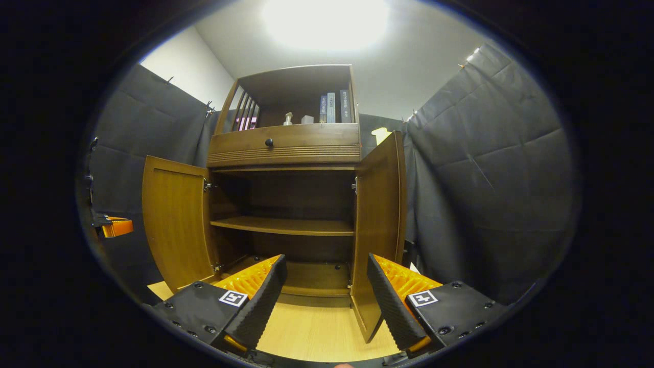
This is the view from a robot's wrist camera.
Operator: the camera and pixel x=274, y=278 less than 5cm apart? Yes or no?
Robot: no
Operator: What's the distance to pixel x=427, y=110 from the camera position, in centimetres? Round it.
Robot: 91cm.
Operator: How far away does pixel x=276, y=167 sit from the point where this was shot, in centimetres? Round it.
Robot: I'd estimate 49cm.
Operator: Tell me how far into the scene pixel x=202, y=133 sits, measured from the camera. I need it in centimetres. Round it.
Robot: 98cm or so.
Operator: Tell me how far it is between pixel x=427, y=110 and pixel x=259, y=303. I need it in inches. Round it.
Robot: That's roughly 54in.
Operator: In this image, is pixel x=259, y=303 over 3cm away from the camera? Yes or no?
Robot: yes
